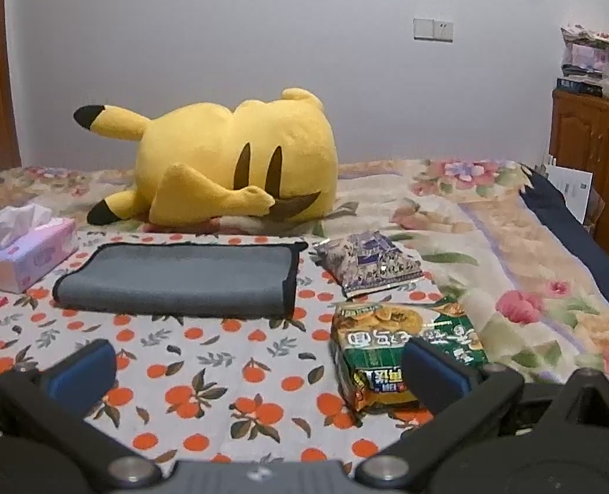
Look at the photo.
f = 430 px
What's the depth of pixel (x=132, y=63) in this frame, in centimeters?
~167.4 centimeters.
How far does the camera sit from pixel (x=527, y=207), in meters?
~0.877 meters.
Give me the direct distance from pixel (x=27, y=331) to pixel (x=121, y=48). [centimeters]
~163.3 centimeters.
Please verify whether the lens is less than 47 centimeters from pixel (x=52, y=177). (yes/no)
No.
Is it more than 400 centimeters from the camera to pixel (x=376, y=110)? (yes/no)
No.
